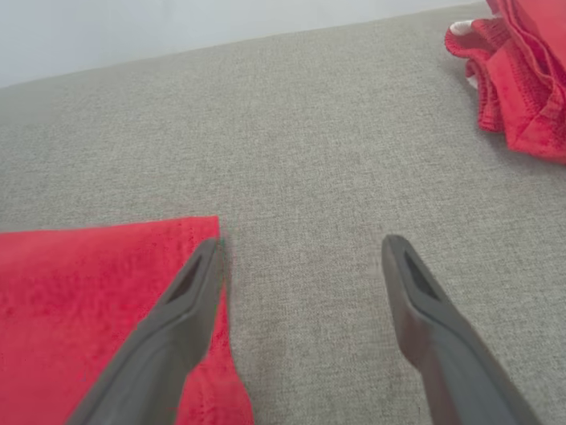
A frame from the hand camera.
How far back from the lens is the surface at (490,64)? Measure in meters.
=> approximately 0.212 m
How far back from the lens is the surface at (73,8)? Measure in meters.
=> approximately 0.519 m
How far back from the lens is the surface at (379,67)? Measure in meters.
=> approximately 0.294 m
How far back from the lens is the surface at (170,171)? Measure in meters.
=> approximately 0.245 m
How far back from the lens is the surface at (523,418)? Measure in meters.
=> approximately 0.056 m
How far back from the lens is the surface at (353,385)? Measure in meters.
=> approximately 0.146 m
